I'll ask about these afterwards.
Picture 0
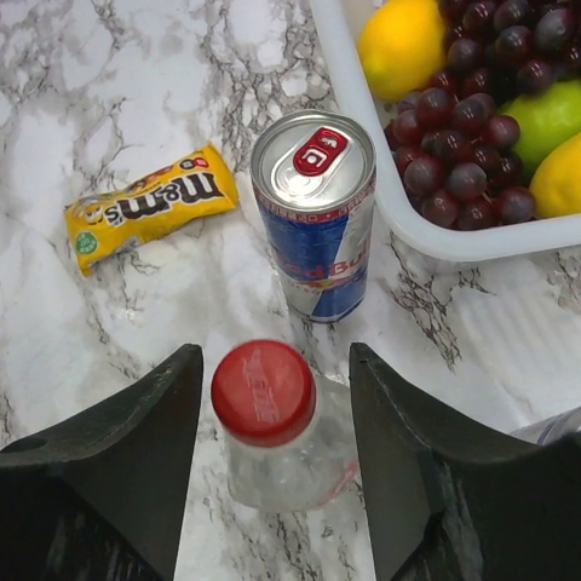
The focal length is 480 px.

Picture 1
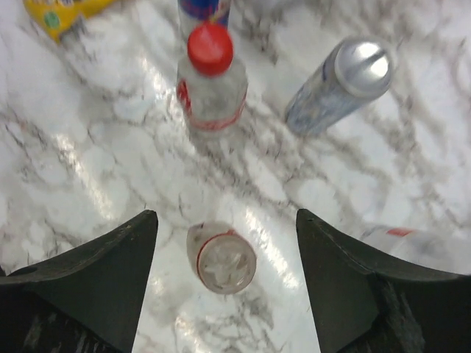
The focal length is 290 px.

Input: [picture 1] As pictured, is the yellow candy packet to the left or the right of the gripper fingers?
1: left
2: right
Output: 1
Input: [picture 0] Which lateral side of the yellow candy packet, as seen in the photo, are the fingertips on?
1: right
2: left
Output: 1
